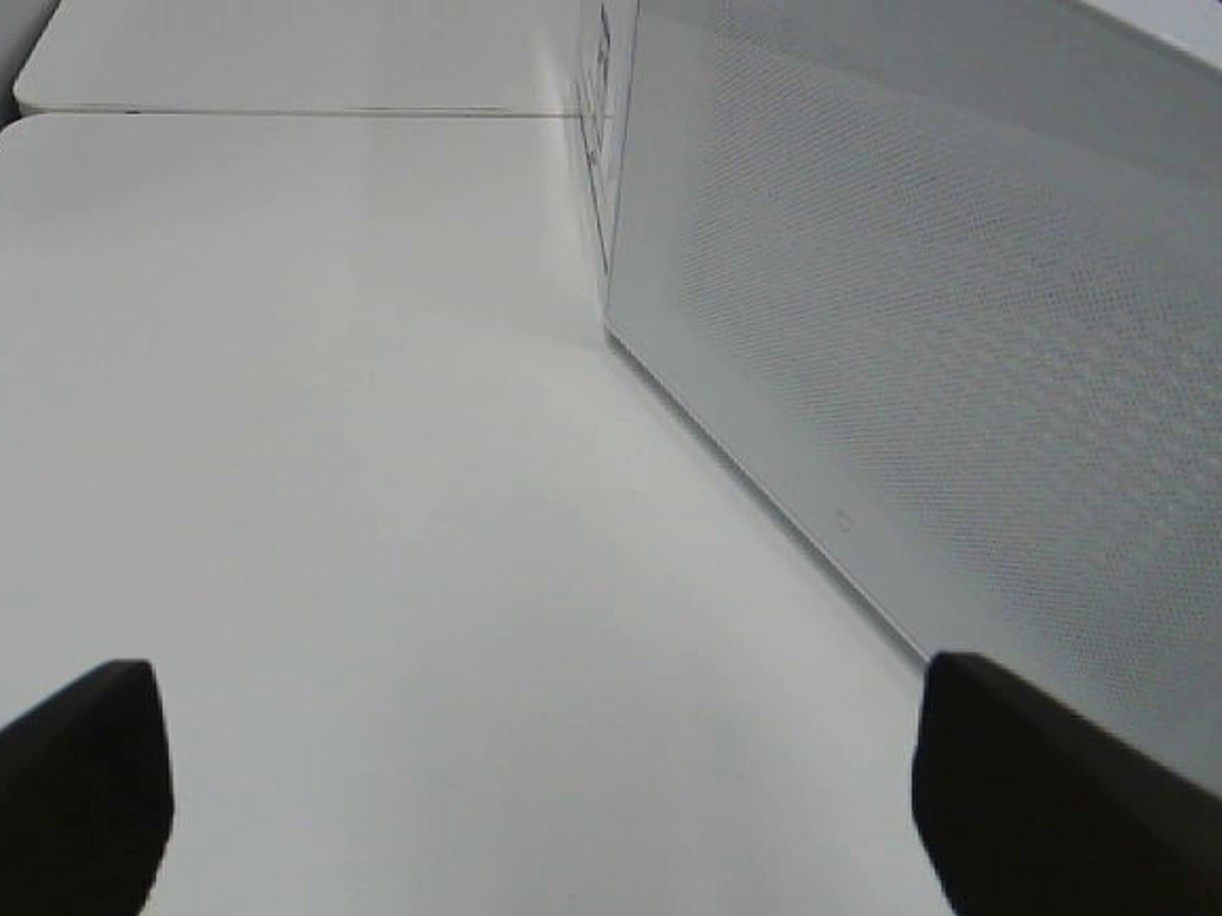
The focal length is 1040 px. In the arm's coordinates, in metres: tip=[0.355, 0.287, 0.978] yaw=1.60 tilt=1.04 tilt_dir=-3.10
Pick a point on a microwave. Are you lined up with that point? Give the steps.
Microwave: pixel (910, 233)
Where the gripper would land if it went straight down: below the image
Gap right in the image: about 0.118 m
Gap up in the image: about 0.218 m
Image right, in the arm's axes = (cos(yaw), sin(yaw)) = (cos(1.60), sin(1.60)) = (-0.029, 1.000)
Image up, in the arm's axes = (-sin(yaw), cos(yaw)) = (-1.000, -0.029)
Move = gap right * image right + gap up * image up = 0.118 * (-0.029, 1.000) + 0.218 * (-1.000, -0.029) = (-0.221, 0.112) m
Target = tip + move = (0.355, 0.287) + (-0.221, 0.112) = (0.134, 0.399) m
Length of the move = sqrt((-0.221)^2 + 0.112^2) = 0.248 m
Lined up (within 0.02 m)? 0.248 >= 0.02, so no
